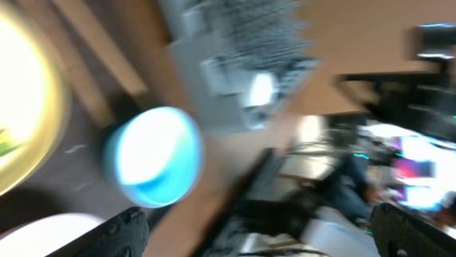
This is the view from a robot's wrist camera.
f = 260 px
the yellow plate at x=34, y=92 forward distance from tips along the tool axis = 155 mm.
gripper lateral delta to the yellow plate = 205 mm to the left.
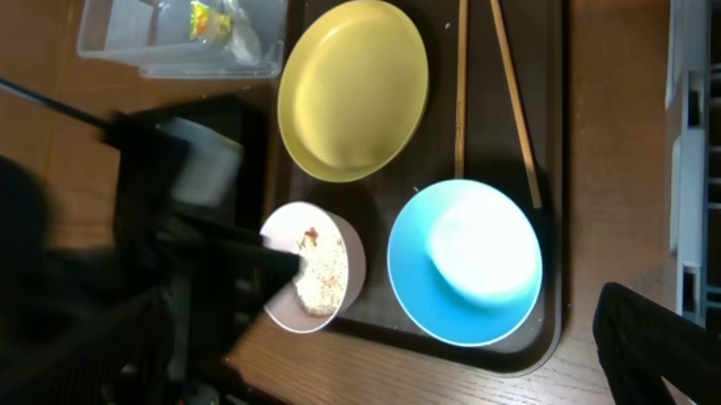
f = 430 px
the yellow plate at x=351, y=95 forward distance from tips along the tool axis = 360 mm.
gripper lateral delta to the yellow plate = 28 mm to the left.
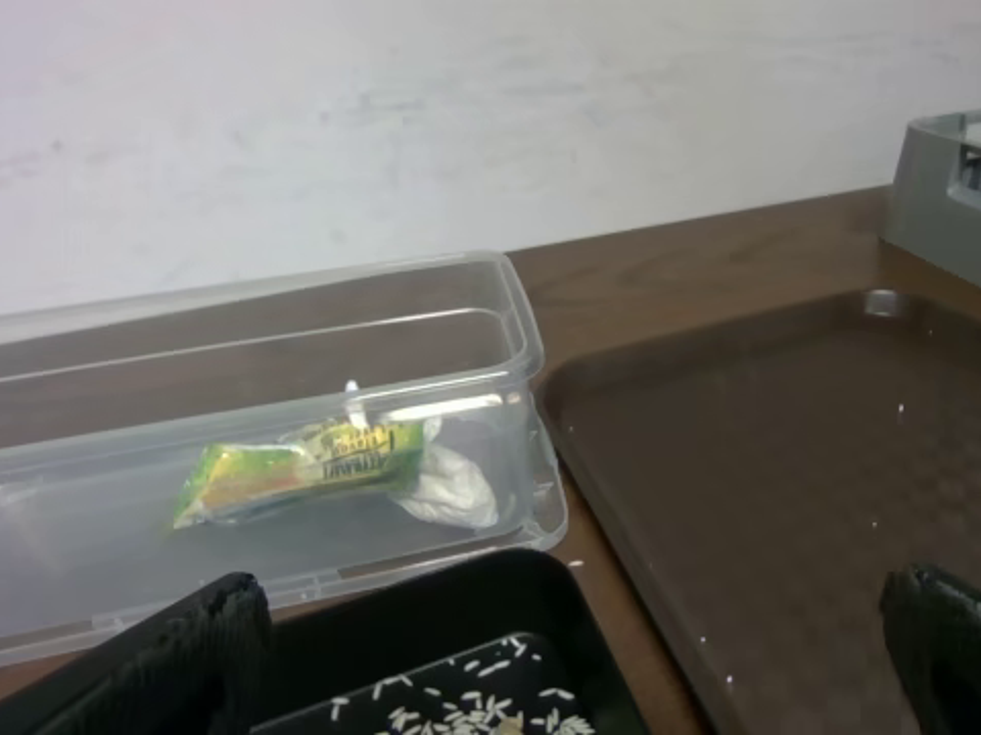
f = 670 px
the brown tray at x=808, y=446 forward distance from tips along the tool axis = 237 mm.
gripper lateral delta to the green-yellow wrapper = 161 mm to the left.
